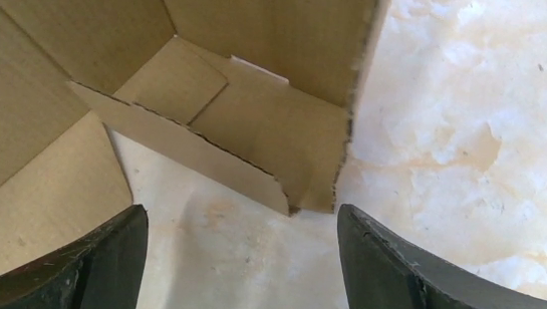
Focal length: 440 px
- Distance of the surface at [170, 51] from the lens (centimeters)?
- 20.3 cm
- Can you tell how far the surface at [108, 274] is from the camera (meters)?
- 0.105 m
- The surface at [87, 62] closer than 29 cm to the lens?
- Yes
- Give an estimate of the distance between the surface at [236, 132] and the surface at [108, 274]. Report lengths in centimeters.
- 9.8 cm
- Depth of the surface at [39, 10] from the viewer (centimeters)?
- 13.9 cm
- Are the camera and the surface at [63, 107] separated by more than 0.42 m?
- No
